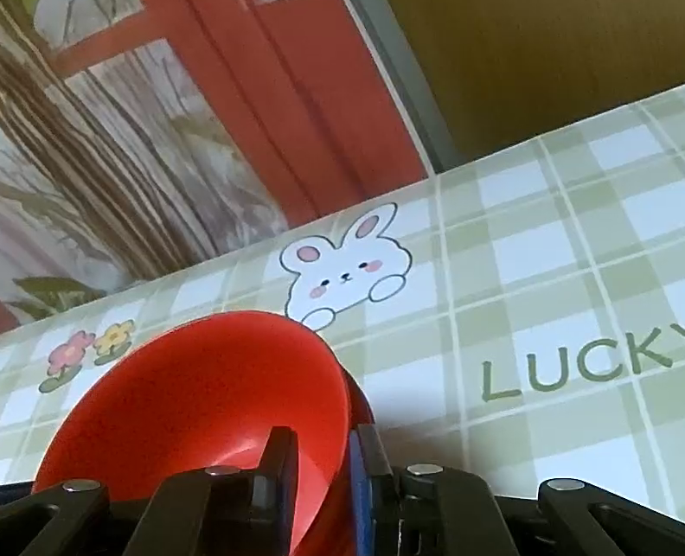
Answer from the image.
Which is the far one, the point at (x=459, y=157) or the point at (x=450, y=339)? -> The point at (x=459, y=157).
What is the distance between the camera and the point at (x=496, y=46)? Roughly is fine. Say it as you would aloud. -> Forty-three centimetres.
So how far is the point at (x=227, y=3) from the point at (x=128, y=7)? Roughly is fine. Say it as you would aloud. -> Six centimetres.
